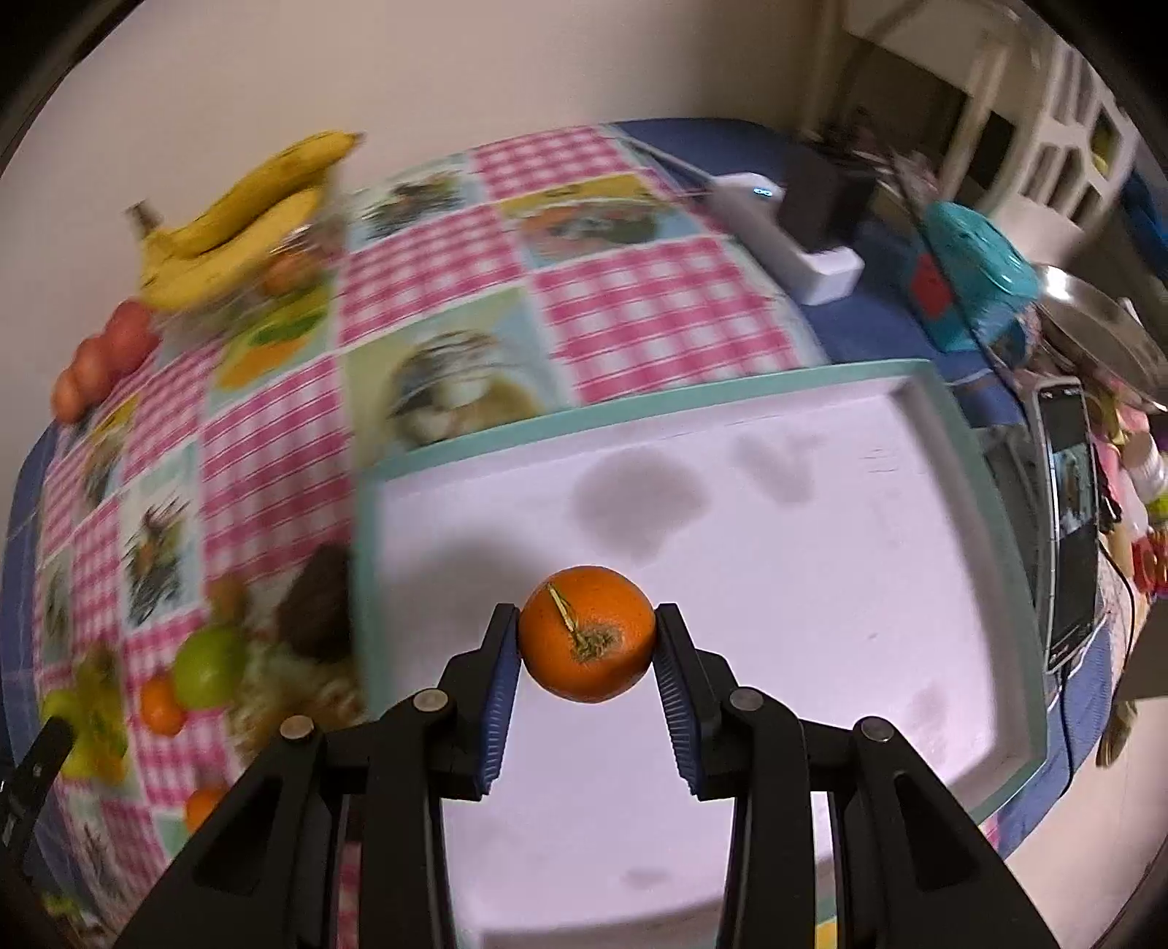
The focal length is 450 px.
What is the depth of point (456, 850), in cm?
13.8
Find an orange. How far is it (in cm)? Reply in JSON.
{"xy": [585, 624], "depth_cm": 9.8}
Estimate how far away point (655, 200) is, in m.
0.27
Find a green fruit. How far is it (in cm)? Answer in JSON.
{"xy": [212, 657], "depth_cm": 14.8}
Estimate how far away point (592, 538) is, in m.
0.18
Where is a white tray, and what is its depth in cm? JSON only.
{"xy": [821, 518], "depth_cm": 18.0}
